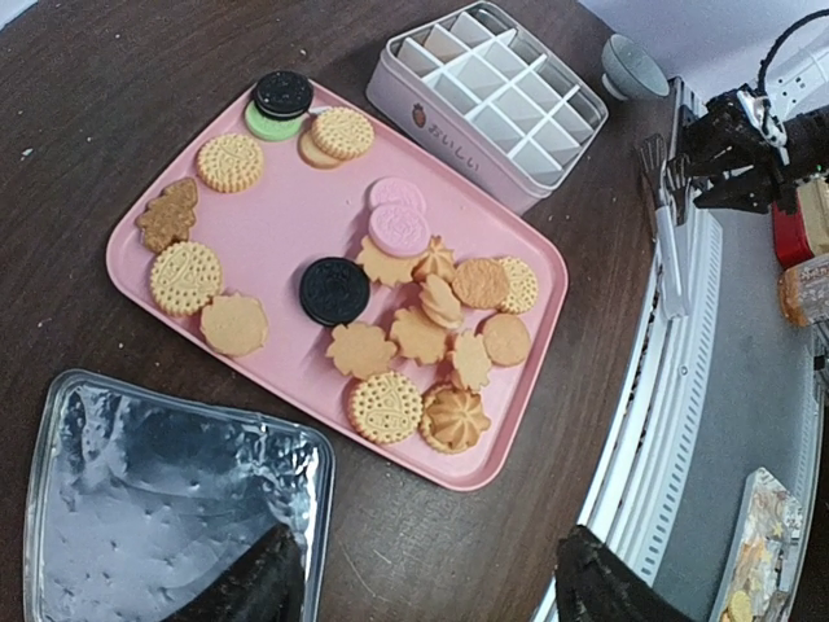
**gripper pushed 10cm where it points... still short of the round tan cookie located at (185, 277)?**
yep

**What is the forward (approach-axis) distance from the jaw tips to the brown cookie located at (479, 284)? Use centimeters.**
about 24.1cm

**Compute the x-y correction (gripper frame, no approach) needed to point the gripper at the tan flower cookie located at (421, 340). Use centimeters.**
0.6cm to the left, 4.0cm down

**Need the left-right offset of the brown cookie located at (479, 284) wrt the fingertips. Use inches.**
1.4in to the right

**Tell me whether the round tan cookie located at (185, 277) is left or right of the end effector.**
left

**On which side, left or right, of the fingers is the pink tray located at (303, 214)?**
left

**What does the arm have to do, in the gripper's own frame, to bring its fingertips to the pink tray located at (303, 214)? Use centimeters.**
9.0cm to the left, 3.7cm up, 23.4cm forward

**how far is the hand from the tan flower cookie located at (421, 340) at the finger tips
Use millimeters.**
about 197mm

